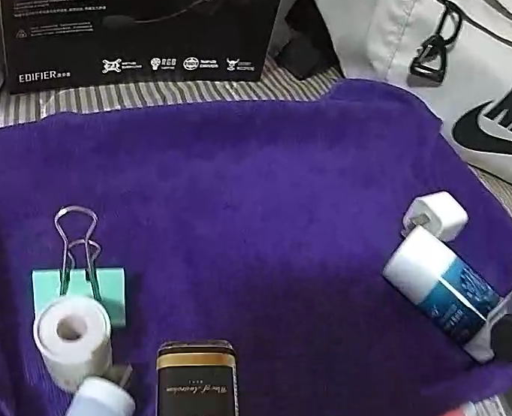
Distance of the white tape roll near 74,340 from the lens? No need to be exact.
6 inches
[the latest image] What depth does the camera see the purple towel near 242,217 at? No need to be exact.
10 inches
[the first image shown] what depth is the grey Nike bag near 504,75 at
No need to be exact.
13 inches
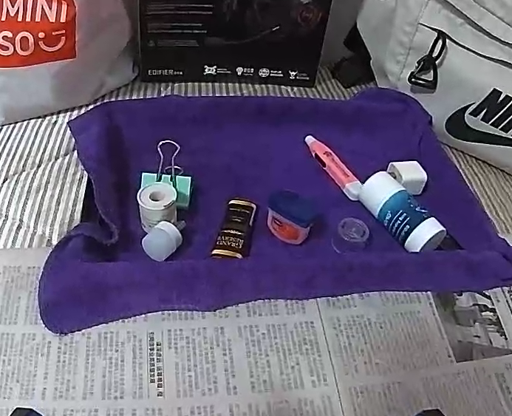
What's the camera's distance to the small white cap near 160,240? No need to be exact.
13 inches
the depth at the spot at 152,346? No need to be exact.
11 inches
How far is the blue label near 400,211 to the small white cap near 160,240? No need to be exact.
7 inches
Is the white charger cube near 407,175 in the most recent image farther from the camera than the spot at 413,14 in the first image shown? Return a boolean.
true
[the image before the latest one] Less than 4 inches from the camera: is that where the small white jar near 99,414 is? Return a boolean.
false
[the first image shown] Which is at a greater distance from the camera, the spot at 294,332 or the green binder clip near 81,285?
the spot at 294,332
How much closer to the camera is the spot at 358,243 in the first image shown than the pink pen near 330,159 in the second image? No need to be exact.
6 inches
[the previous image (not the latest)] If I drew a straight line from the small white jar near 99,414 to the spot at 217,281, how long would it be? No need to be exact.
4 inches
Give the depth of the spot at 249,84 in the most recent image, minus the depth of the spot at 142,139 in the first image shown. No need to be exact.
11 inches
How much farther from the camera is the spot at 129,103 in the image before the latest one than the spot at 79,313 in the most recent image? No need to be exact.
2 inches
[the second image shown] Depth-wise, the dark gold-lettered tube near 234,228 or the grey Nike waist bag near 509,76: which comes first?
the dark gold-lettered tube
